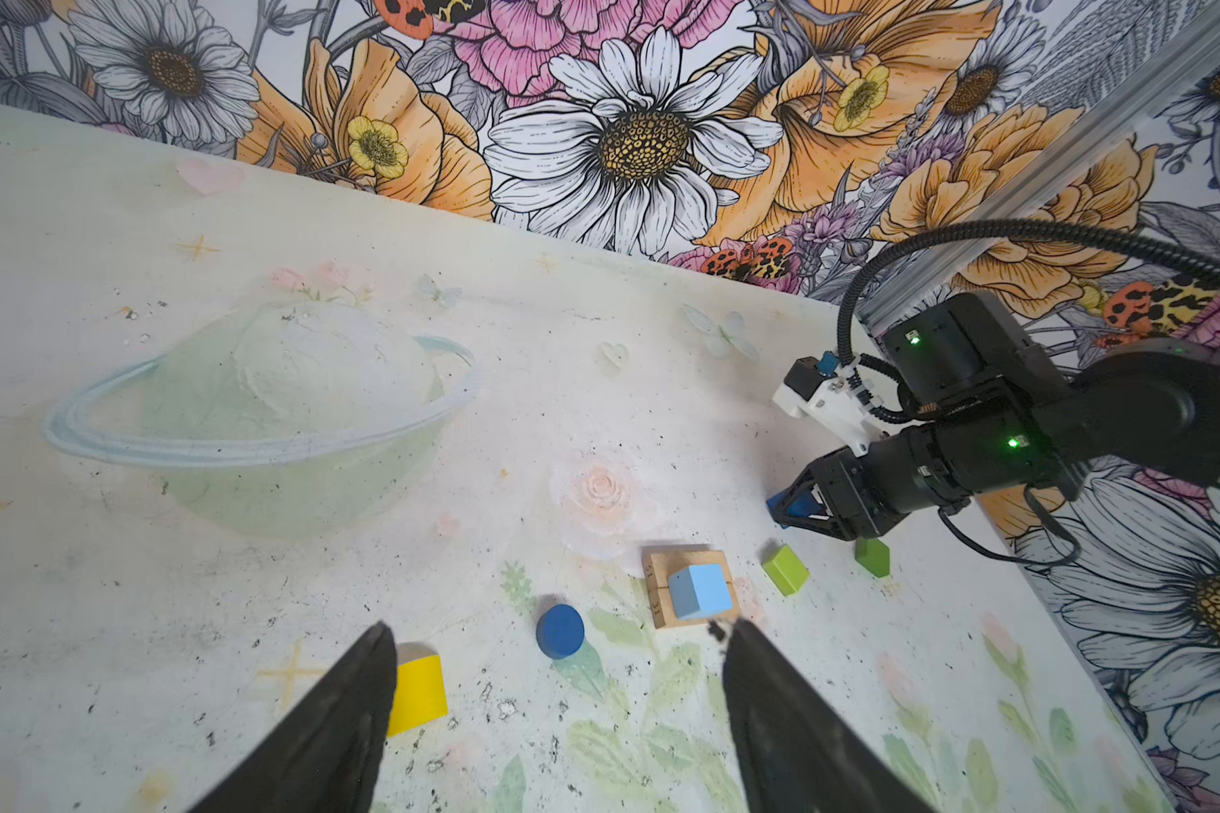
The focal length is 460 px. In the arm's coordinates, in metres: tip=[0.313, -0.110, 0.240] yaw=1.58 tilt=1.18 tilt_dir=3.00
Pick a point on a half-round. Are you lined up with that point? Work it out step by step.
Half-round: pixel (416, 693)
Where the gripper would land if lowered straight down: (414, 745)
Error right in the picture ≈ -0.006 m
Error up in the picture ≈ 0.022 m
Picture right, in the arm's axes = (cos(yaw), sin(yaw)) = (cos(1.58), sin(1.58)) = (-0.009, 1.000)
Picture up, in the arm's axes = (-sin(yaw), cos(yaw)) = (-1.000, -0.009)
Move = error right · picture right + error up · picture up = -0.006 · (-0.009, 1.000) + 0.022 · (-1.000, -0.009) = (-0.022, -0.006) m
New position = tip + move = (0.313, -0.110) + (-0.022, -0.006) = (0.291, -0.116) m
Length of the move = √((-0.022)² + (-0.006)²) = 0.023 m
Lined up (within 0.02 m)? 0.023 ≥ 0.02, so no
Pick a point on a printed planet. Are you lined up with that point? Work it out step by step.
Printed planet: pixel (266, 415)
Where the gripper would land if lowered straight down: (414, 745)
Error right in the picture ≈ -0.138 m
Error up in the picture ≈ 0.176 m
Picture right, in the arm's axes = (cos(yaw), sin(yaw)) = (cos(1.58), sin(1.58)) = (-0.009, 1.000)
Picture up, in the arm's axes = (-sin(yaw), cos(yaw)) = (-1.000, -0.009)
Move = error right · picture right + error up · picture up = -0.138 · (-0.009, 1.000) + 0.176 · (-1.000, -0.009) = (-0.175, -0.140) m
New position = tip + move = (0.313, -0.110) + (-0.175, -0.140) = (0.138, -0.250) m
Length of the move = √((-0.175)² + (-0.140)²) = 0.224 m
Lined up (within 0.02 m)? 0.224 ≥ 0.02, so no
